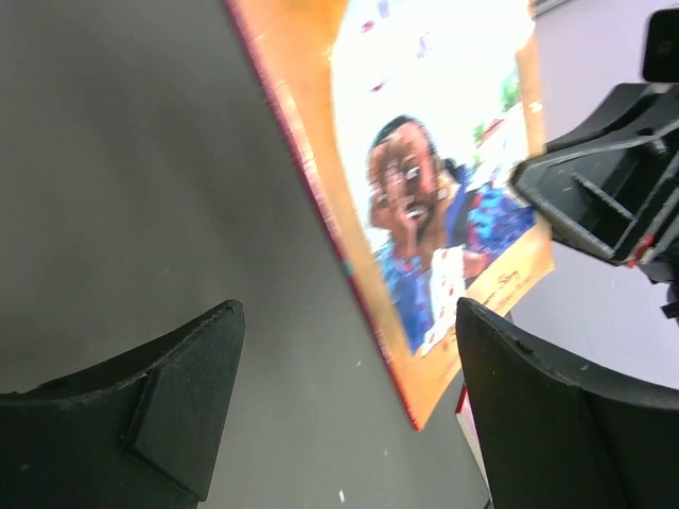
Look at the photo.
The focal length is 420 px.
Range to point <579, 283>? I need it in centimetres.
70.5
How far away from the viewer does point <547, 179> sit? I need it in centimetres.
20.6
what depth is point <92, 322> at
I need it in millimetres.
170
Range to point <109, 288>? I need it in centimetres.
17.9
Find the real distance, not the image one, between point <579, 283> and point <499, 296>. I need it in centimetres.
58.4
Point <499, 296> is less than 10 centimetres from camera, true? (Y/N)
N
